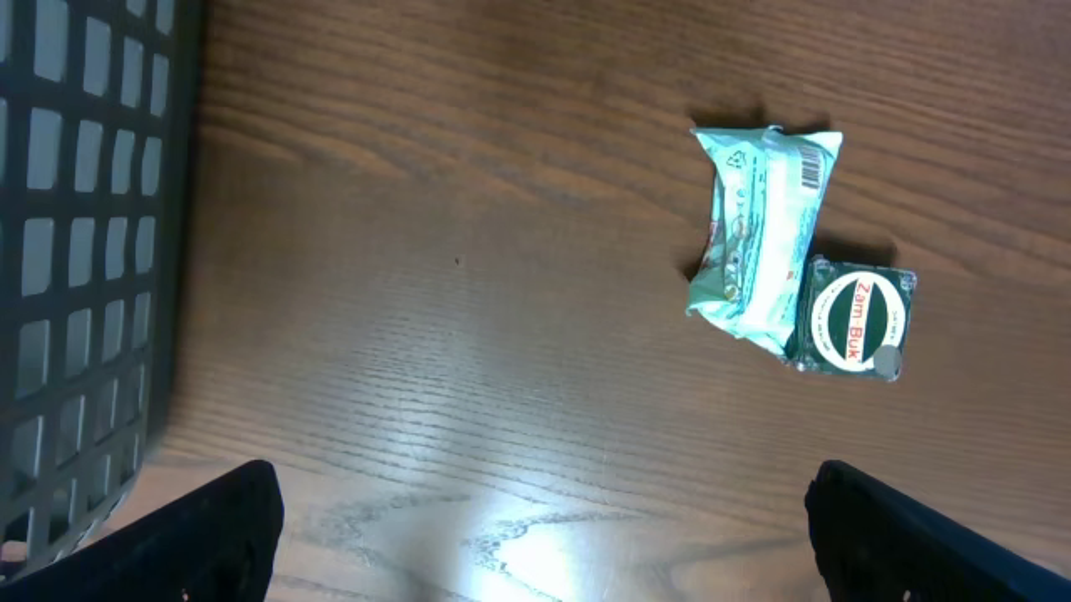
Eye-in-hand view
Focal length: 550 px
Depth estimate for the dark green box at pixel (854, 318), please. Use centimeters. 30 centimeters or so.
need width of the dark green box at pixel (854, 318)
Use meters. I'd say 0.06 meters.
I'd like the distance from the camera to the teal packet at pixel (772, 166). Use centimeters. I'd say 28 centimeters.
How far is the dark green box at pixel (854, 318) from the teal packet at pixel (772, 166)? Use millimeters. Straight line: 99 millimeters.
